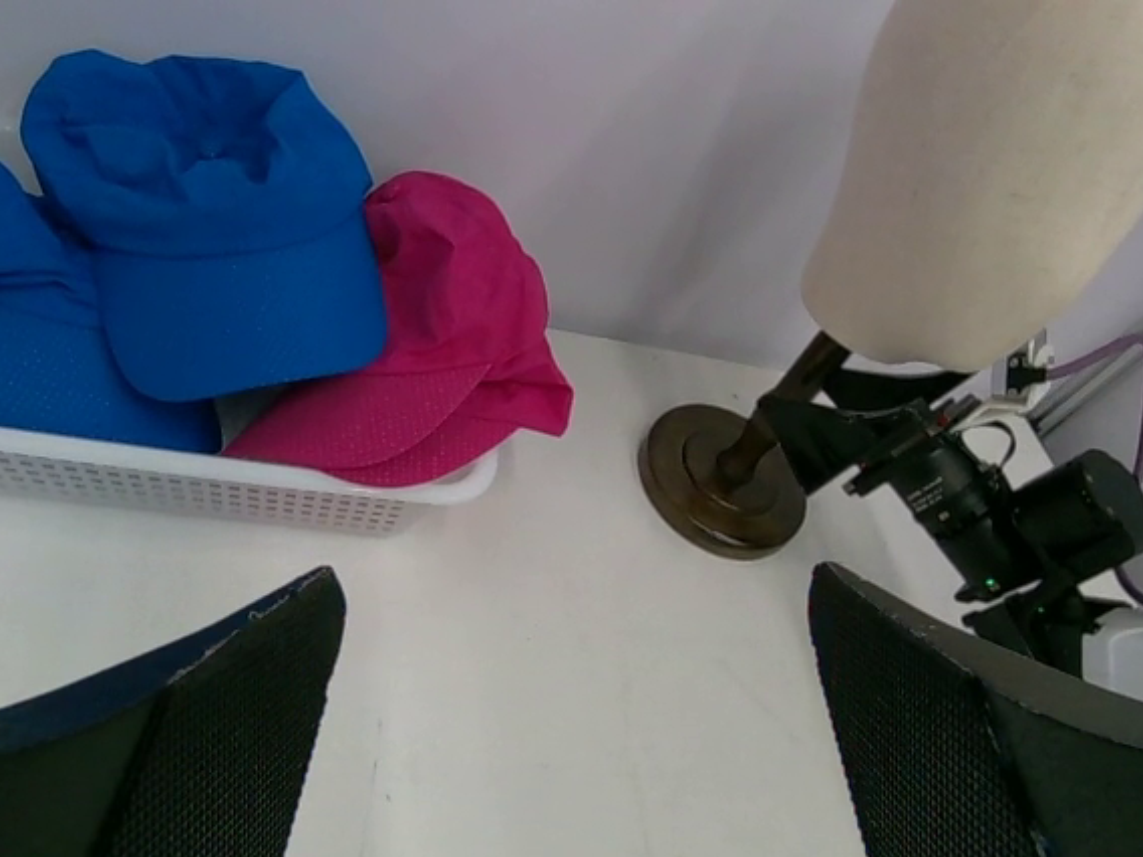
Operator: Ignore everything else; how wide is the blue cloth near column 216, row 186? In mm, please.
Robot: about 173 mm
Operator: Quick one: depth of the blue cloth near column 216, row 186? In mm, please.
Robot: about 439 mm
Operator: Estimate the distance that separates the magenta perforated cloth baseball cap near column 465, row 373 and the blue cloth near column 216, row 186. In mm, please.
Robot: about 173 mm
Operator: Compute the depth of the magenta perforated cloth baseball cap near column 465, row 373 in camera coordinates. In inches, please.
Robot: about 18.8 in
